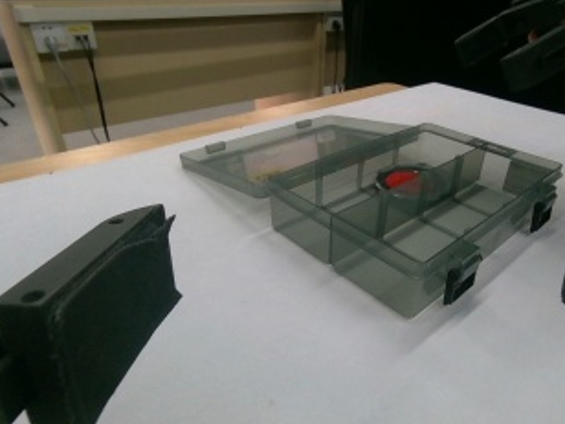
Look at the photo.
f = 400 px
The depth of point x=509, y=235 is 0.274 m.
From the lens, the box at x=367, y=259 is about 0.227 m away.
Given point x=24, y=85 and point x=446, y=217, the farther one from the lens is point x=24, y=85.
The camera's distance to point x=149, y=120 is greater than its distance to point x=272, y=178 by 1.339 m.
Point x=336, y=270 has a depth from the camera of 0.255 m.
